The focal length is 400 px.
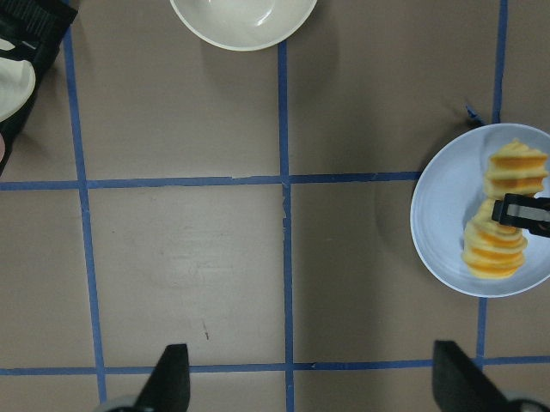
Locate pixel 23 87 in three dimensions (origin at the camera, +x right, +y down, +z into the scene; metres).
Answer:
(-0.261, -0.123, 0.408)

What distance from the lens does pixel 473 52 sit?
1.465 feet

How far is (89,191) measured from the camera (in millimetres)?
474

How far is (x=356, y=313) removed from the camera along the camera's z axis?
0.498 m

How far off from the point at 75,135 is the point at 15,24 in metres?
0.123

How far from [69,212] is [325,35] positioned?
1.191 ft

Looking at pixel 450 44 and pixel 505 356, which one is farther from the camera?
pixel 505 356

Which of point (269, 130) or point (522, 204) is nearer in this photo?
point (522, 204)

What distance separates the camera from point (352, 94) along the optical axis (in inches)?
17.89

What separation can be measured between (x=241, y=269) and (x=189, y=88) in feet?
0.726

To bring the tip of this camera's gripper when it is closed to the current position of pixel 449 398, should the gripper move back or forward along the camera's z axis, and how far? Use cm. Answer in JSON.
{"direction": "back", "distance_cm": 2.9}

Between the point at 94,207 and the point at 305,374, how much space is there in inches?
13.17

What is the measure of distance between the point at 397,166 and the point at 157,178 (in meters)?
0.283

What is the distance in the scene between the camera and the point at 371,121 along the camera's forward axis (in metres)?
0.459

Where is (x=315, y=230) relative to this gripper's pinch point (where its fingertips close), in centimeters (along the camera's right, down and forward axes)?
(3.4, -3.0, 32.1)

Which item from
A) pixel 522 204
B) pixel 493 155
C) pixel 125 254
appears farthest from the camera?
pixel 125 254

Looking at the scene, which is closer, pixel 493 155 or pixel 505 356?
pixel 493 155

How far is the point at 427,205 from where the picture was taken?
1.531 ft

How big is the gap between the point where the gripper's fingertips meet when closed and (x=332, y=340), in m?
0.365

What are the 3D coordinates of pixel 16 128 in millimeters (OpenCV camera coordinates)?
(-295, -90, 451)

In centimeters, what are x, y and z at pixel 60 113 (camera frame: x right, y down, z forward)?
(-24.9, -10.8, 45.8)

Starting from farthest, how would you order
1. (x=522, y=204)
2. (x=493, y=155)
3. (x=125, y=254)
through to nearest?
(x=125, y=254), (x=493, y=155), (x=522, y=204)

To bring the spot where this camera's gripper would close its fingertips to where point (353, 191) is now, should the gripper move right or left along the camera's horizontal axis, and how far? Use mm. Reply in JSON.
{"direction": "right", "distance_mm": 78}

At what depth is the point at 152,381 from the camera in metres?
0.119

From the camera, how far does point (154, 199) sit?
47.5 centimetres

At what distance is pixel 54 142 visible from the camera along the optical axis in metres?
0.464

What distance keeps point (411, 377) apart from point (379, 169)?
0.272 meters
